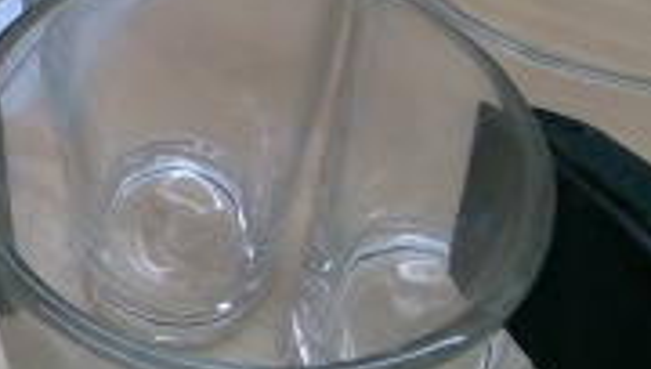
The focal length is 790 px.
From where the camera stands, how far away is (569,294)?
9.1 cm

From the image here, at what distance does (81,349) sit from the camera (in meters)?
0.063

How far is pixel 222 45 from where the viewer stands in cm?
11.4

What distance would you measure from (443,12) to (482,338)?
0.166 ft

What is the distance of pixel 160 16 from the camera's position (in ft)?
0.349

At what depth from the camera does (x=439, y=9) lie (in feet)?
0.339

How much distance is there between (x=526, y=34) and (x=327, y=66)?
2.21 inches

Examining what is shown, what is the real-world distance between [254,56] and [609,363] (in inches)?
2.39

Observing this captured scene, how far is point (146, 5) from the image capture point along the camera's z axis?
104 millimetres

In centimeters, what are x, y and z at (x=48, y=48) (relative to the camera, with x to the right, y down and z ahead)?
(-3.0, -1.5, 8.2)

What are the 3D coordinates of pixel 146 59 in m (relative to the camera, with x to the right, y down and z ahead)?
(-0.026, -0.018, 0.111)

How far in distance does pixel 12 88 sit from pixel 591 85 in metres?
0.065

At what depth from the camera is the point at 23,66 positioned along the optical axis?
76 mm

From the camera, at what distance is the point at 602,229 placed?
85mm
